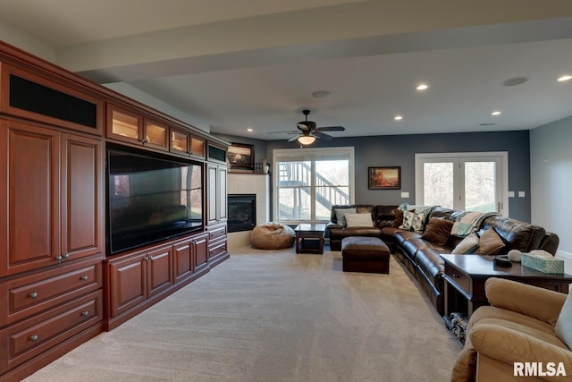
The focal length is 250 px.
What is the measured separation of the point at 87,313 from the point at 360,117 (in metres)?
4.70

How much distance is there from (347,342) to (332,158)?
5.03 m

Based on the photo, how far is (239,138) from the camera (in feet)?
20.5

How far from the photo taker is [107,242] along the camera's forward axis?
7.66ft

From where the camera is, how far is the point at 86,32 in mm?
2148

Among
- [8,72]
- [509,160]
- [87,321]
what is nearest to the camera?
[8,72]

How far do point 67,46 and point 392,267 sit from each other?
4960mm

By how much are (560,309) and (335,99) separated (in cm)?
318

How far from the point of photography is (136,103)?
258cm

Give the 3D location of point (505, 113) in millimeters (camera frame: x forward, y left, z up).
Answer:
(4418, -3871, 1372)

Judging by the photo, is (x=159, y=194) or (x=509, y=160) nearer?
(x=159, y=194)

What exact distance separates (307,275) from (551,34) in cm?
340

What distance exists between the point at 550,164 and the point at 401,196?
2826 millimetres

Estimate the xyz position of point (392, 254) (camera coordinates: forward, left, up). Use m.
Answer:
(4.97, -2.12, -1.26)

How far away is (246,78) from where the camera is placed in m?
2.97

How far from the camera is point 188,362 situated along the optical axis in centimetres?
185

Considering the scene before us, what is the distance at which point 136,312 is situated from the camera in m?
2.57

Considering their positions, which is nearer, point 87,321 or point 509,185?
point 87,321

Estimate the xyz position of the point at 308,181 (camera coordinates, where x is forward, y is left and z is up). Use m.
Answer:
(6.73, -0.61, 0.26)

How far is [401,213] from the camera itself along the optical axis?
5.55 m

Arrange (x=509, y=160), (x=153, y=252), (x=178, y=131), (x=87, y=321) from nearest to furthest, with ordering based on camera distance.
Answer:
(x=87, y=321) → (x=153, y=252) → (x=178, y=131) → (x=509, y=160)

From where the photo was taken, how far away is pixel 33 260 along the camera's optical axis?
69.7 inches
